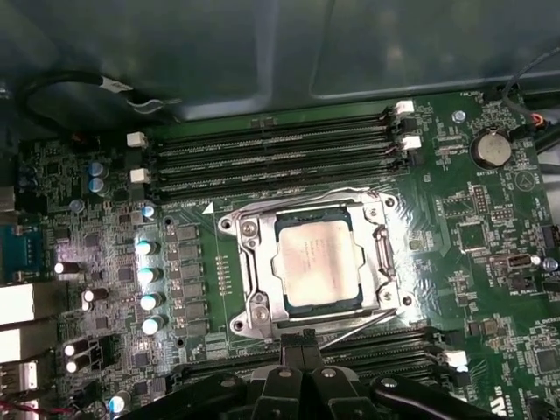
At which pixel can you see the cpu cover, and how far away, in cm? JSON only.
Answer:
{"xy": [248, 262], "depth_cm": 18.9}

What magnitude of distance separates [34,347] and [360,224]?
0.175 metres

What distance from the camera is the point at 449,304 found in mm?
194

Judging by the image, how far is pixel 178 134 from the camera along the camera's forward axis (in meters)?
0.202

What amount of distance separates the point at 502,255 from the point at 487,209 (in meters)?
0.028

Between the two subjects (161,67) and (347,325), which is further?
(347,325)

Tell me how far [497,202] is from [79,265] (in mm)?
242

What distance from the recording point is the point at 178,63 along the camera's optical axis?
0.502 ft

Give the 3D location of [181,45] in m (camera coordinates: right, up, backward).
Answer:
(-0.040, 0.069, -0.142)

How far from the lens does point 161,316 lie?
0.614 feet

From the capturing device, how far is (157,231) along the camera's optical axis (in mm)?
193

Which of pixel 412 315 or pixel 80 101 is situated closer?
pixel 80 101

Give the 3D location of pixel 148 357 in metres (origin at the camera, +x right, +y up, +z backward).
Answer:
(-0.069, -0.077, -0.184)

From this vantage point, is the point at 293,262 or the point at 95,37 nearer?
the point at 95,37

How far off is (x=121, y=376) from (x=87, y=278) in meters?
0.055

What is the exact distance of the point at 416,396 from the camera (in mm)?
100

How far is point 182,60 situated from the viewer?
0.151 m

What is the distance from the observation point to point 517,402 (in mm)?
188
